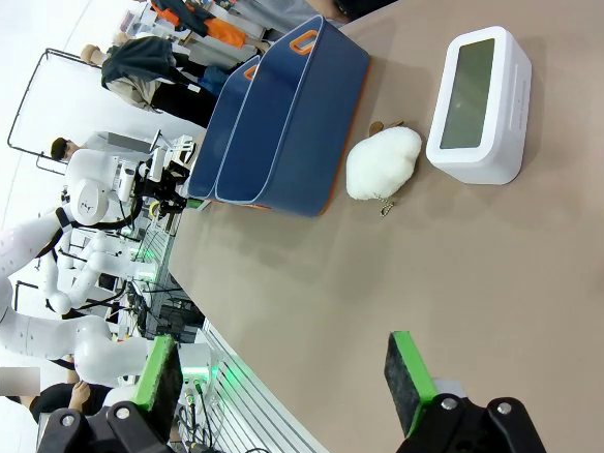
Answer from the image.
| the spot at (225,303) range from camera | 27.3 inches |
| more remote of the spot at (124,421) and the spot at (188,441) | the spot at (188,441) |
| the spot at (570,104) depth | 9.3 inches |
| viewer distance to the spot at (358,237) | 16.6 inches |
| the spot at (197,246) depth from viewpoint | 38.1 inches |
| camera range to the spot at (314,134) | 18.0 inches |
